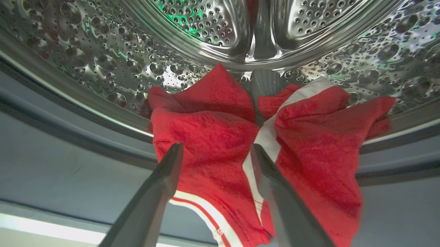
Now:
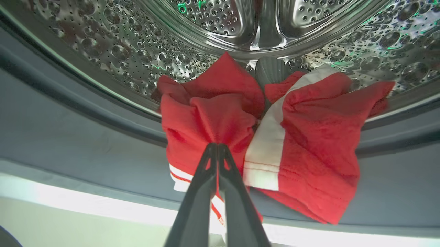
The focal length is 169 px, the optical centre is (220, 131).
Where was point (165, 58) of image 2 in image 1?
[157, 68]
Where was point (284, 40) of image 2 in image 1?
[279, 52]
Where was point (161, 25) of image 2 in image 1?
[154, 35]
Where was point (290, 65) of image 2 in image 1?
[286, 77]
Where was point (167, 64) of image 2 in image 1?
[158, 74]
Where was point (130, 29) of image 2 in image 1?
[120, 38]
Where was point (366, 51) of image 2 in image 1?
[364, 64]
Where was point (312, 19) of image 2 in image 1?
[308, 31]
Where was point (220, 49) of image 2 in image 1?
[214, 60]
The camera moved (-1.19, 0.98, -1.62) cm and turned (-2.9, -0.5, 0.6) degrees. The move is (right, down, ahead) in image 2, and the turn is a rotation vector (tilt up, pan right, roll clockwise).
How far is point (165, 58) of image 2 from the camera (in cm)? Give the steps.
Same point in image 1: (157, 68)
Lens distortion: small
With the camera's turn undone = (157, 68) rotated by (2.9, 0.5, -0.6) degrees = (157, 59)
Parallax in x = 157 - 165 = -8 px, too small to triangulate
Depth by eye ≈ 32.4 cm
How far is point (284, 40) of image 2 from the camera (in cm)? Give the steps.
Same point in image 1: (279, 52)
Lens distortion: small
With the camera's turn undone = (279, 52) rotated by (2.9, 0.5, -0.6) degrees = (281, 40)
Parallax in x = 281 - 284 = -3 px, too small to triangulate
Depth by eye ≈ 35.9 cm
